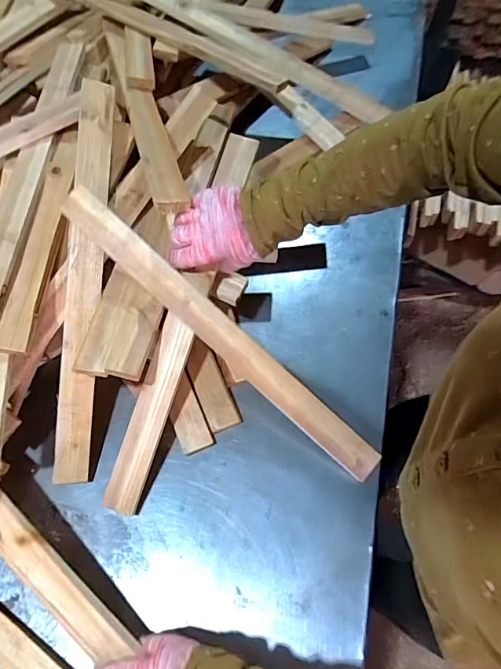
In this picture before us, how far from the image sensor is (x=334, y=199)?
0.464 m

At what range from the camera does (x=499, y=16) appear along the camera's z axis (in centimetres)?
164.9

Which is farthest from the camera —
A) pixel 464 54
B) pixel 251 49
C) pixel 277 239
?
pixel 464 54

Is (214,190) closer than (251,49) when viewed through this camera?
Yes

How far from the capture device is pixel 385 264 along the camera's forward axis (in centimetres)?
70.6

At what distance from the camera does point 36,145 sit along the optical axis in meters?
0.607

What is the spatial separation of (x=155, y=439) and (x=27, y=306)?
21.7 centimetres

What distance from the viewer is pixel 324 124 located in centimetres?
75.1

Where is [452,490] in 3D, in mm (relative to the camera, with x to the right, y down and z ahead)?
(118, 92, 274)

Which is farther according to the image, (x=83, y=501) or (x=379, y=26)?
(x=379, y=26)

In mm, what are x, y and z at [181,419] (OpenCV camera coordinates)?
(-90, 110, 580)

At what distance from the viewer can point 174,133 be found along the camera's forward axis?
656 millimetres

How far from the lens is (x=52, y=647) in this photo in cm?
47.9

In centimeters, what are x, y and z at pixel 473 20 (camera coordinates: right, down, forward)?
(79.4, -112.4, 167.0)

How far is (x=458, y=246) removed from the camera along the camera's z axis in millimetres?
1245

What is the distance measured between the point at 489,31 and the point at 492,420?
6.453 feet

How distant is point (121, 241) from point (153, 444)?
24.8 centimetres

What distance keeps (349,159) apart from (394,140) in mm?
44

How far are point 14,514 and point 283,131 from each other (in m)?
0.736

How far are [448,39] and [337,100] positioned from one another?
4.141ft

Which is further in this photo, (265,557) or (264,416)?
(264,416)

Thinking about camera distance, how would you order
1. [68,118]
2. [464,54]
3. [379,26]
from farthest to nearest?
1. [464,54]
2. [379,26]
3. [68,118]

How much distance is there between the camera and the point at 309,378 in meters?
0.617
